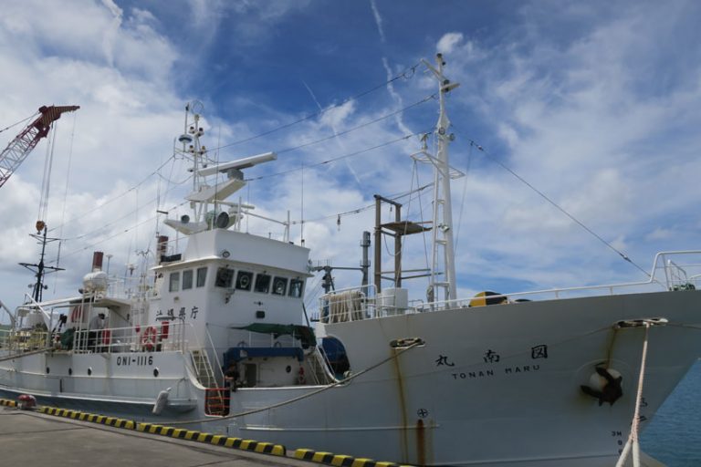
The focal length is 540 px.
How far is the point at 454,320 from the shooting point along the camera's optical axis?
9461 mm

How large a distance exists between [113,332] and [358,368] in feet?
35.0

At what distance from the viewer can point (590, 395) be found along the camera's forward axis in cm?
905

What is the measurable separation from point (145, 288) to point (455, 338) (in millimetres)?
10805

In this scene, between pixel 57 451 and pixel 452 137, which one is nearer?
pixel 57 451

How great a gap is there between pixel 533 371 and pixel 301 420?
15.6 ft

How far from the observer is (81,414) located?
563 inches

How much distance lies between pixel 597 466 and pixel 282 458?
209 inches

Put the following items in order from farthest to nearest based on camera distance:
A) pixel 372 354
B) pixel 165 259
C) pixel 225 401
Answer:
pixel 165 259, pixel 225 401, pixel 372 354

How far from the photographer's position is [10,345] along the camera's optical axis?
20656 mm

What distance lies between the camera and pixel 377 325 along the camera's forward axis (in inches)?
402

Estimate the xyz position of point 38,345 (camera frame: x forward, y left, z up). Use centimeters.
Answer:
(1889, 1100, -395)

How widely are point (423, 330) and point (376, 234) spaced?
1637cm

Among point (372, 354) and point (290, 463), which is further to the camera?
point (372, 354)

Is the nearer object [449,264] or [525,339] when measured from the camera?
[525,339]

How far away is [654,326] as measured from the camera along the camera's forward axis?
8.71 metres

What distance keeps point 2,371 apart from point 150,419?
11658mm

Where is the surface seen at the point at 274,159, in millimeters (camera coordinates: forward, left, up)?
(16047, 2286, 2231)

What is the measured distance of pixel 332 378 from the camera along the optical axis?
13.3m

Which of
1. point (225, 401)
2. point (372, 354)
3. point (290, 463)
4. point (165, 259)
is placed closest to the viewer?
point (290, 463)

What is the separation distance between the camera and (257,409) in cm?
1141

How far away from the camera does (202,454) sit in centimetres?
934

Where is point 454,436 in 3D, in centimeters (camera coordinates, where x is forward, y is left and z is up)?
(967, -187, -367)
